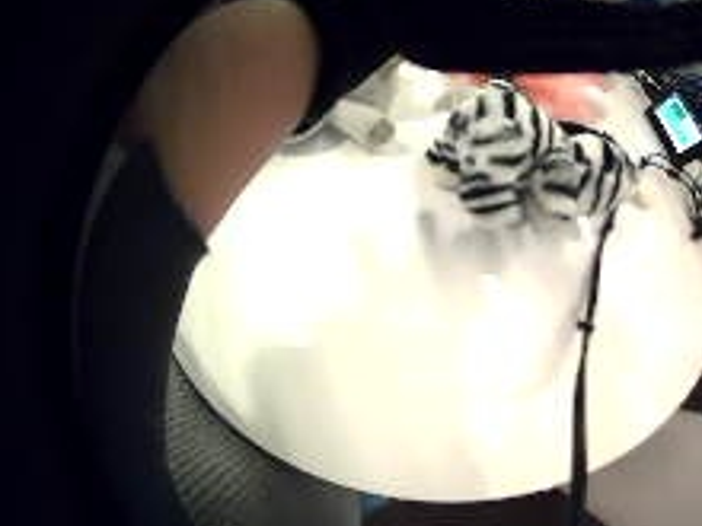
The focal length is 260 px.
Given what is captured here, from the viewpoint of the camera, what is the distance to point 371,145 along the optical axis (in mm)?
205

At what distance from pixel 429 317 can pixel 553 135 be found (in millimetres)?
146

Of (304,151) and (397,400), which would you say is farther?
(304,151)

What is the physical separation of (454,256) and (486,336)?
62 mm

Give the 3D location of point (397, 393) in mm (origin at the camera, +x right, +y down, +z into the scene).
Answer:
(24, 83, 155)

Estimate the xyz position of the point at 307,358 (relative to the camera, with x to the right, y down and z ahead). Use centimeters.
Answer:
(-3.3, 6.1, 17.3)

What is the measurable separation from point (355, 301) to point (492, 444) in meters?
0.14

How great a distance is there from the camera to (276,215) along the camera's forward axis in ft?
0.70

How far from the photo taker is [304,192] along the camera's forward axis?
0.22m

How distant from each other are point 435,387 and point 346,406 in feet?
0.20

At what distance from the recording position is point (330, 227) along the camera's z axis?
0.20 metres

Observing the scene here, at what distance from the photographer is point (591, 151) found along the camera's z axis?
109 millimetres

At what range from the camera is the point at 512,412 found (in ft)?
0.44

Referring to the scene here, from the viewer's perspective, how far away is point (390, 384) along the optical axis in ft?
0.52

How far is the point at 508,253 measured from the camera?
0.17m

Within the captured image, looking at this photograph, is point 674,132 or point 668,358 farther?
point 674,132

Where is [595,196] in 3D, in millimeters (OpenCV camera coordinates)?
(151, -53, 115)

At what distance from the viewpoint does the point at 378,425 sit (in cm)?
15.0

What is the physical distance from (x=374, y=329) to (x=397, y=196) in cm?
10.1

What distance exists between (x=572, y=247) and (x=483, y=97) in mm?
156
